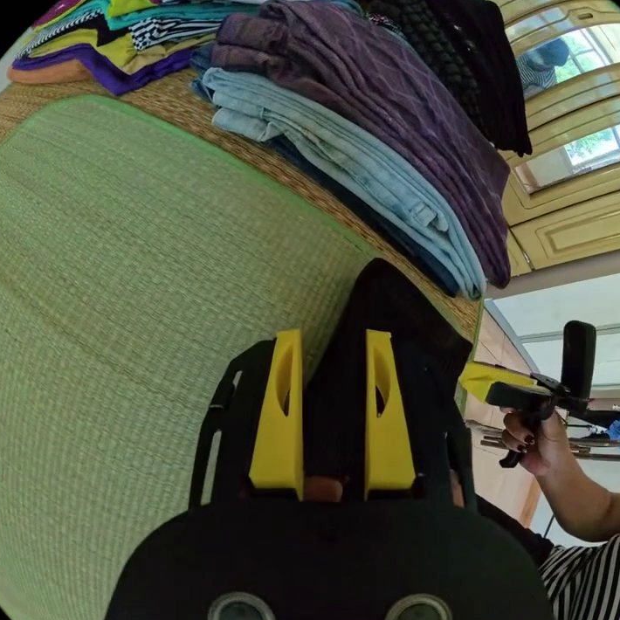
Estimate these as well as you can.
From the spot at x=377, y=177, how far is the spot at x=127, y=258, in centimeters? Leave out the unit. 25.5
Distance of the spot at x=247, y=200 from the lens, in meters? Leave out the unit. 0.242
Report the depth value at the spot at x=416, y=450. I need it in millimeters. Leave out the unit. 63
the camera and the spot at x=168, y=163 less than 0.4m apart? yes
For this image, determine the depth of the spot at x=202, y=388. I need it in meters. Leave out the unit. 0.191
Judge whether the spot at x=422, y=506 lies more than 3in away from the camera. no
